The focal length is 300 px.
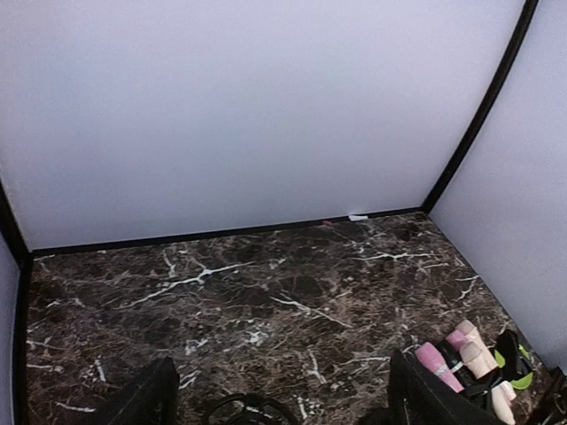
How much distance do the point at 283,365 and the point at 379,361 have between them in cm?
18.8

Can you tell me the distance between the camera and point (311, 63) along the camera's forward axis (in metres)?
0.489

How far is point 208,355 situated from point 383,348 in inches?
12.96

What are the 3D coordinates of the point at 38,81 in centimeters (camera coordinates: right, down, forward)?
(-34.8, -19.4, 32.0)

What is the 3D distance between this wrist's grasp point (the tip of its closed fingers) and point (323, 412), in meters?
0.420

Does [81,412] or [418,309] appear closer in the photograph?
[81,412]

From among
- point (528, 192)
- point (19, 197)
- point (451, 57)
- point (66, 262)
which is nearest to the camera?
point (19, 197)

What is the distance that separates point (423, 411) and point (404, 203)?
963 millimetres

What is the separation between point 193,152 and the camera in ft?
1.718

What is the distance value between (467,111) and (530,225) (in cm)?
38.7

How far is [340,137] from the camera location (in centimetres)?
63.9

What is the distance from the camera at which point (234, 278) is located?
1.897ft

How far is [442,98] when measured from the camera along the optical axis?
0.677 metres

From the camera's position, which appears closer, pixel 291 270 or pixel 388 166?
pixel 291 270

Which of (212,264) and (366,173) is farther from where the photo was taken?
(366,173)

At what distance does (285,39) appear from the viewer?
1.450 ft

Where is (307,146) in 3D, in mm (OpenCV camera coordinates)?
(66, -140, 620)

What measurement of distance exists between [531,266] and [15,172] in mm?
1249

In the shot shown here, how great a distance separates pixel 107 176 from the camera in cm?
47.8

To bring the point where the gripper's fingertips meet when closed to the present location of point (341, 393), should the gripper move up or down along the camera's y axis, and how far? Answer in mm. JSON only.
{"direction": "down", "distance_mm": 249}

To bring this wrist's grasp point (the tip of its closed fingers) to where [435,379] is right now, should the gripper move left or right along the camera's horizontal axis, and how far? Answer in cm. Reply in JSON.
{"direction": "right", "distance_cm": 4.3}

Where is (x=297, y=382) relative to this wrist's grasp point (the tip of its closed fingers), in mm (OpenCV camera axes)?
(32, 222, 352)

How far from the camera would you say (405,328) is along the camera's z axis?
0.574 meters

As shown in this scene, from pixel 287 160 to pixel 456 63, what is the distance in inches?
20.01

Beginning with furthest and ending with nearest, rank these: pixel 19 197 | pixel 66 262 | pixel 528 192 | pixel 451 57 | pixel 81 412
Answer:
pixel 528 192
pixel 451 57
pixel 66 262
pixel 19 197
pixel 81 412

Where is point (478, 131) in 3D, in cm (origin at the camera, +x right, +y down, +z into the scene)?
(64.5, -26.2, 79.6)

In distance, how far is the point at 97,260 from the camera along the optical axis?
516 millimetres
